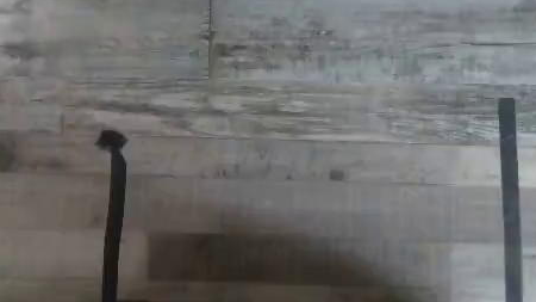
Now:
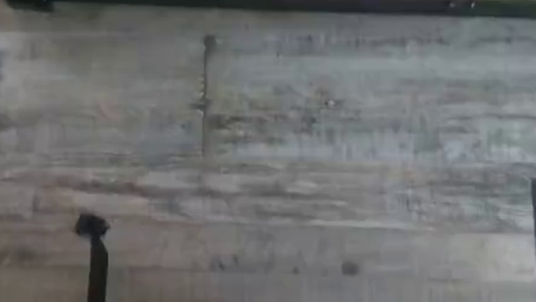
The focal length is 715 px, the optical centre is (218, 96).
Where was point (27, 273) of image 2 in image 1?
[59, 181]
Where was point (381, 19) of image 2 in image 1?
out of view
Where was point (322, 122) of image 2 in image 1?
[314, 50]
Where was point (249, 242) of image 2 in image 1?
[249, 155]
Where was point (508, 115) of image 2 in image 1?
[479, 43]
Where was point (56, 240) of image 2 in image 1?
[82, 153]
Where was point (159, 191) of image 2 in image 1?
[170, 111]
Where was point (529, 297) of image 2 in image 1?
[493, 199]
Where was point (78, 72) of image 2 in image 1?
[97, 6]
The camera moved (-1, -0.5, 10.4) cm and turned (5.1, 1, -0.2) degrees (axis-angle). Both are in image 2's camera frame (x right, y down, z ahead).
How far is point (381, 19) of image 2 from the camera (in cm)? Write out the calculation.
In image 1: out of view, so can't triangulate
Depth by eye ≈ 78.5 cm
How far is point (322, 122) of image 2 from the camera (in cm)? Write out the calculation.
In image 1: (314, 50)
Lens distortion: small
Without the rotation = (314, 50) rotated by (-5.1, -1, 0.2) degrees = (301, 114)
Parallax in x = 301 − 322 = -21 px
Pixels from centre = 301 − 218 = 83 px
Depth = (focal length × move right − pixels from centre × move ahead) ÷ parallax = (715 × (-1) − 83 × 10.4) ÷ (-21) = (-715 − 863.2) ÷ (-21) = -1578.2 ÷ (-21) = 75.2 cm
